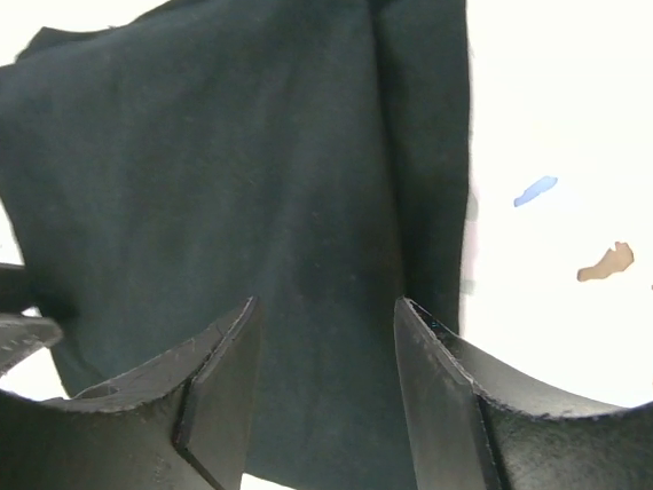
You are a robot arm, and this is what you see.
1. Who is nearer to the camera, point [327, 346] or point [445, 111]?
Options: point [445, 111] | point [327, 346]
point [445, 111]
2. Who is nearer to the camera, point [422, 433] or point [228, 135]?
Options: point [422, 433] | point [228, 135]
point [422, 433]
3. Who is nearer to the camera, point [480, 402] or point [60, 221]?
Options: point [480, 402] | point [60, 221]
point [480, 402]
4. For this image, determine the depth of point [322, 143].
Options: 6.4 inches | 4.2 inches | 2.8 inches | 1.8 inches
6.4 inches
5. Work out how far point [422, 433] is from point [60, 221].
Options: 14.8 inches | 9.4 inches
9.4 inches
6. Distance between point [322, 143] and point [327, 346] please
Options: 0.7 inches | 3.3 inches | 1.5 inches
3.3 inches
